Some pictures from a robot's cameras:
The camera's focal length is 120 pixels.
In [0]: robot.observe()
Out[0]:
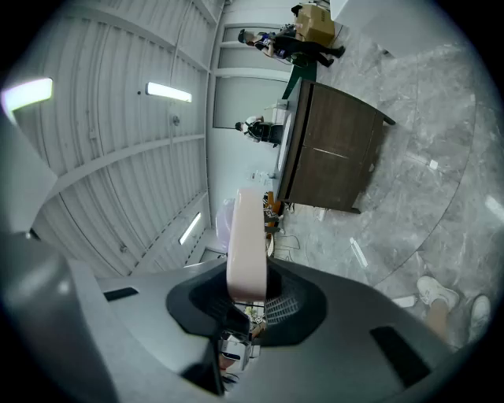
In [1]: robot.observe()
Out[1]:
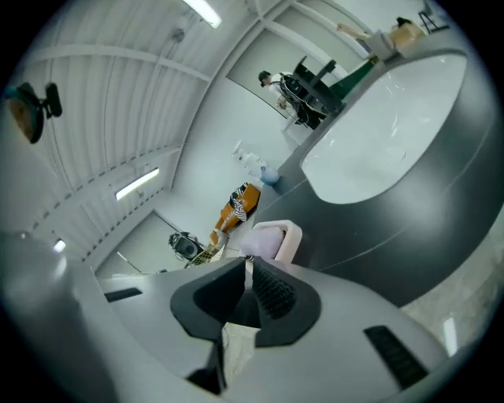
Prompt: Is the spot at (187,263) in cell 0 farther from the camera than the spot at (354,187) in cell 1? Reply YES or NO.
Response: YES

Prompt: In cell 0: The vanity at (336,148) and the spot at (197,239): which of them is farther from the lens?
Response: the spot at (197,239)

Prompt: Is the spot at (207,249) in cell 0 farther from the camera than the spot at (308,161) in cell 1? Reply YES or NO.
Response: YES

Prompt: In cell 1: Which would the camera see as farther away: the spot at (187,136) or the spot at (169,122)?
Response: the spot at (187,136)

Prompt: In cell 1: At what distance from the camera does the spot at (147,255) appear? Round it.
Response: 2.8 metres

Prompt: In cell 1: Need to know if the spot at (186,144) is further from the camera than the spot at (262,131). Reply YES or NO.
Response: YES

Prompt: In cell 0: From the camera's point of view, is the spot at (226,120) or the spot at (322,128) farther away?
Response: the spot at (226,120)

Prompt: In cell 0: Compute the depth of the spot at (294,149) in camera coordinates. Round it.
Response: 0.7 metres

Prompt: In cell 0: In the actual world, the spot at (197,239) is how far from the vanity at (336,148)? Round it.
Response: 5.2 metres

